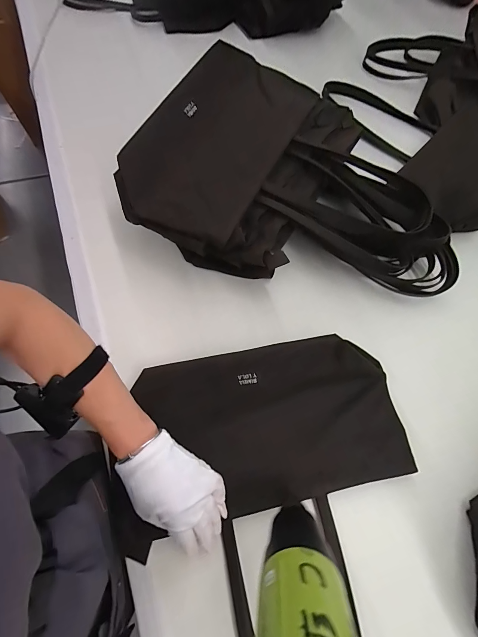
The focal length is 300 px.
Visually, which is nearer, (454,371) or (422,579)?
(422,579)

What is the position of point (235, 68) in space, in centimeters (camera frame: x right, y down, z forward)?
(-0.6, -47.6, 56.9)

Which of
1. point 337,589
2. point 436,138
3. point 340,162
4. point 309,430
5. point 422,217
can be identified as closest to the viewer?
point 337,589

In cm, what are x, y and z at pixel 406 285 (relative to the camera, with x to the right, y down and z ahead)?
(29.1, -5.8, 51.8)

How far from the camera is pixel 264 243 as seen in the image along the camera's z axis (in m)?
0.47

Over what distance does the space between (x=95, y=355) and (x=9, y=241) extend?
1.36 m

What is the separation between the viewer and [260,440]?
0.43m

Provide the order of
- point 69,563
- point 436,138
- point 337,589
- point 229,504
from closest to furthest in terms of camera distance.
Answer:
point 337,589
point 69,563
point 229,504
point 436,138

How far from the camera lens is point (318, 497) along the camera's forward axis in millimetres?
401

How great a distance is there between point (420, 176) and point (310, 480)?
0.63 meters

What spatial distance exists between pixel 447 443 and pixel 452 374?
0.12 metres

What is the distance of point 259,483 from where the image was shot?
40.7 cm

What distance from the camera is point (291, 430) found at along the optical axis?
43.3cm

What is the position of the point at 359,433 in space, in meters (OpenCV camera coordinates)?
(0.173, 0.165, 0.429)

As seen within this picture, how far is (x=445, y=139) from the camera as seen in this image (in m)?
0.68

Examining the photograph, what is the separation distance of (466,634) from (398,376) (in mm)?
321

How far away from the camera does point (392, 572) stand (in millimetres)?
415

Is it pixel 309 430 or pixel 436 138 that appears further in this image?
pixel 436 138

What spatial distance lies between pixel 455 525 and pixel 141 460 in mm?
429

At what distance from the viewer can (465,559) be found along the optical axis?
39.0 centimetres

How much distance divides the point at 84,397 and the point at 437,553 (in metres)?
0.50

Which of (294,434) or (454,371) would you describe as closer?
(294,434)

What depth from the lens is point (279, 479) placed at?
40.8 cm
